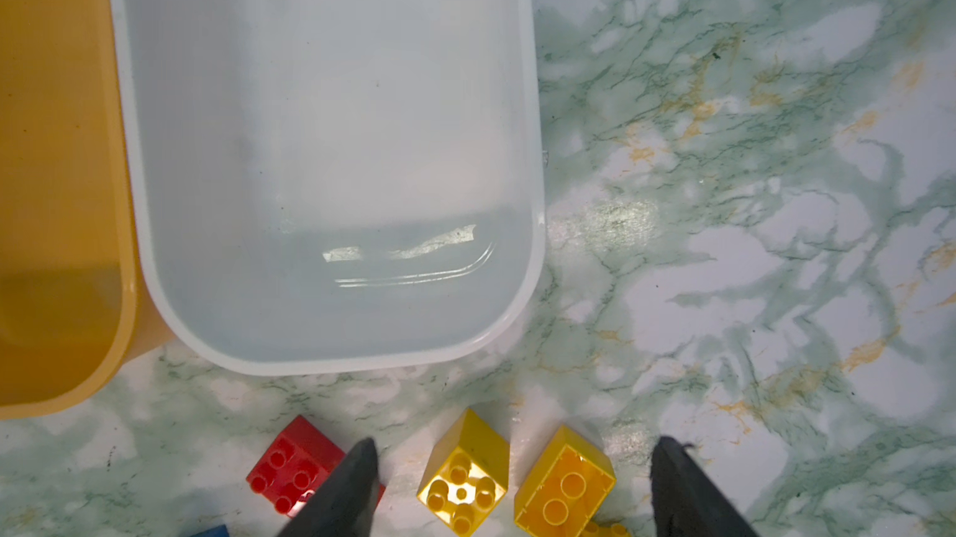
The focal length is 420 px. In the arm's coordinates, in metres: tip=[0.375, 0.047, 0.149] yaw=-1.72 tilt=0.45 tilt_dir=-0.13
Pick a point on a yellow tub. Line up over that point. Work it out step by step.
Yellow tub: at (18, 310)
Going straight down, the gripper lands at: (509, 318)
Offset right in the picture ≈ -0.273 m
Offset up in the picture ≈ 0.006 m
Picture right, in the arm's axes = (cos(yaw), sin(yaw)) = (cos(-1.72), sin(-1.72)) = (-0.149, -0.989)
Picture up, in the arm's axes = (-sin(yaw), cos(yaw)) = (0.989, -0.149)
Move = offset right × picture right + offset up × picture up = -0.273 × (-0.149, -0.989) + 0.006 × (0.989, -0.149) = (0.047, 0.269) m
New position = tip + move = (0.375, 0.047) + (0.047, 0.269) = (0.422, 0.316) m
Distance to move = √(0.047² + 0.269²) = 0.273 m
Lined up before the move (within 0.02 m)? 0.273 ≥ 0.02, so no
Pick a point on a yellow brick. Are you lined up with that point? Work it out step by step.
Yellow brick: at (465, 478)
Going straight down, the gripper lands at: (509, 318)
Offset right in the picture ≈ -0.020 m
Offset up in the picture ≈ -0.062 m
Picture right, in the arm's axes = (cos(yaw), sin(yaw)) = (cos(-1.72), sin(-1.72)) = (-0.149, -0.989)
Picture up, in the arm's axes = (-sin(yaw), cos(yaw)) = (0.989, -0.149)
Move = offset right × picture right + offset up × picture up = -0.020 × (-0.149, -0.989) + (-0.062) × (0.989, -0.149) = (-0.058, 0.029) m
New position = tip + move = (0.375, 0.047) + (-0.058, 0.029) = (0.317, 0.076) m
Distance to move = √((-0.058)² + 0.029²) = 0.065 m
Lined up (within 0.02 m)? 0.065 ≥ 0.02, so no
